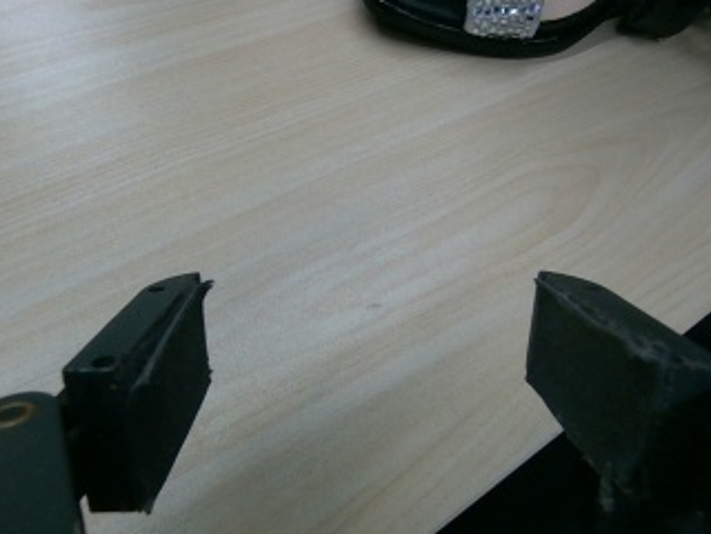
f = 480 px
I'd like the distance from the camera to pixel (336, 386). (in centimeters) 13.4
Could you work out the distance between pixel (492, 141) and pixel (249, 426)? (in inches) 5.5
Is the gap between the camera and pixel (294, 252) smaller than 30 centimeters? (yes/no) yes
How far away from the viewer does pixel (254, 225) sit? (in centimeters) 15.7
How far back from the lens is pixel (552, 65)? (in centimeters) 22.1
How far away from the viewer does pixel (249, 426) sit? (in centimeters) 12.5
